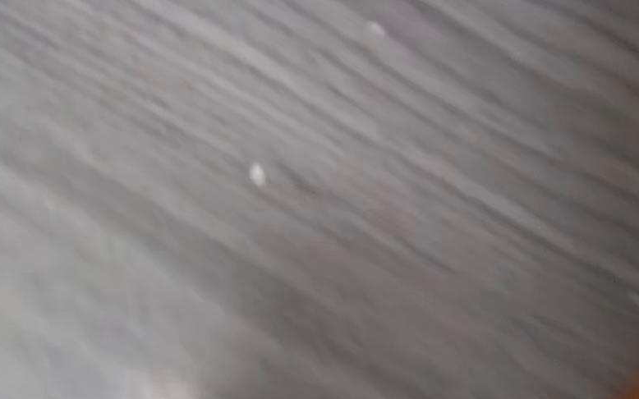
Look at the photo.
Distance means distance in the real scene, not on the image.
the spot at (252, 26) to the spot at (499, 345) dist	0.062 m
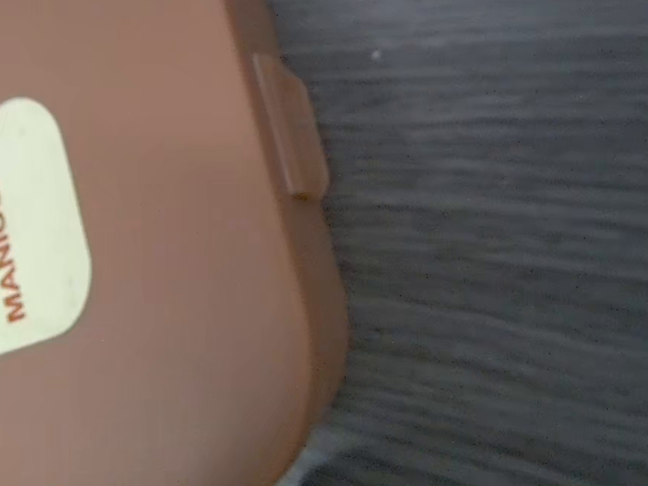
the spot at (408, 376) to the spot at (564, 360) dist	0.024 m
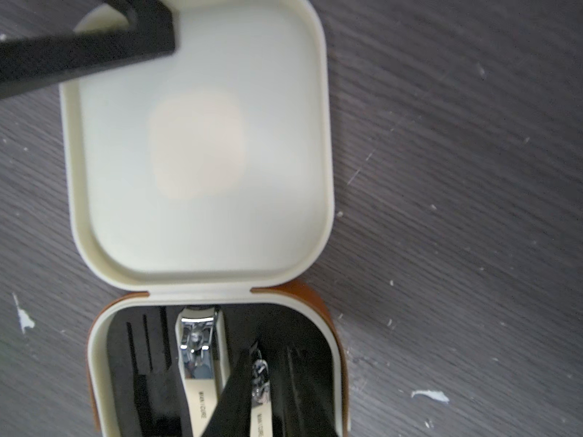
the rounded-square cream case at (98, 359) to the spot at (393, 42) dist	0.164 m
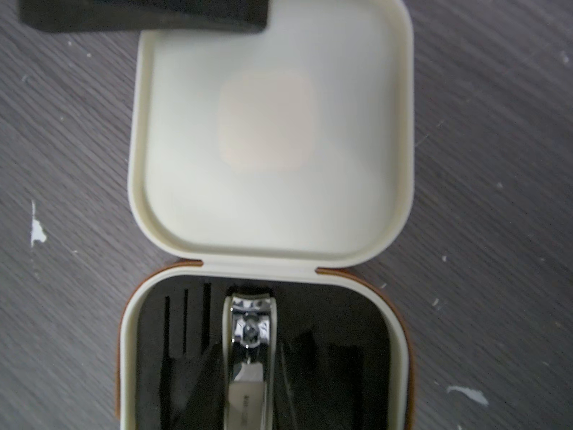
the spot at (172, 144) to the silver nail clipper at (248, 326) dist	0.074 m
